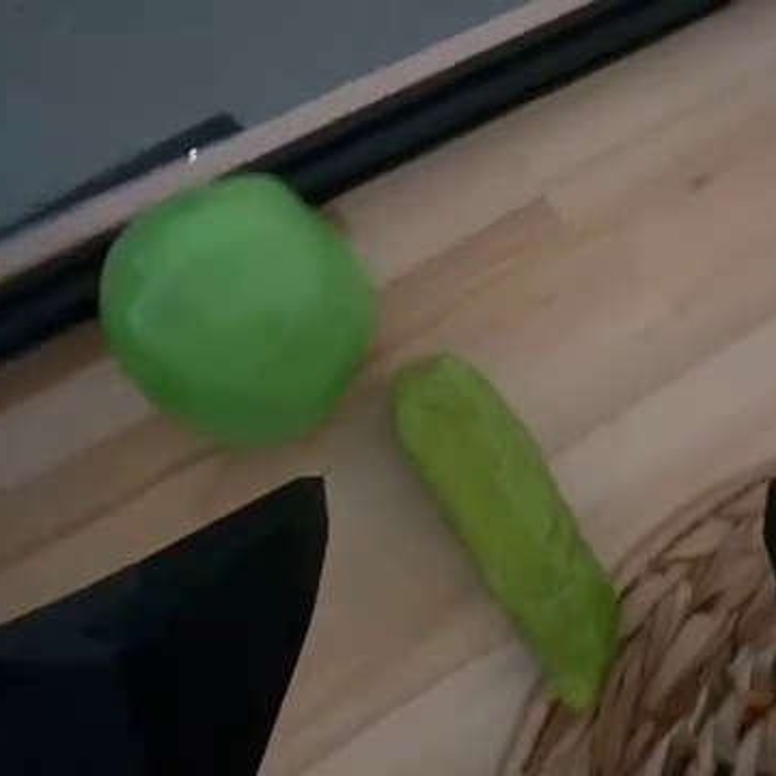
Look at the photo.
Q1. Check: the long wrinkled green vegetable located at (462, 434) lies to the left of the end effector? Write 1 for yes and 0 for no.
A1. 1

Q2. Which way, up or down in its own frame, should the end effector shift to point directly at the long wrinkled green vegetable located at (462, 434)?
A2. down

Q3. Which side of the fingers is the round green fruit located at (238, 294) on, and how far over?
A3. 0.081 metres to the left

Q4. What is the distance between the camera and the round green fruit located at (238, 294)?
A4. 0.193 metres

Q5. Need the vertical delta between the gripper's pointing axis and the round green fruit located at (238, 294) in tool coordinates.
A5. 0.016 metres up

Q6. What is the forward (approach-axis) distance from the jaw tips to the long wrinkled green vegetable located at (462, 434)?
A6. 0.119 metres

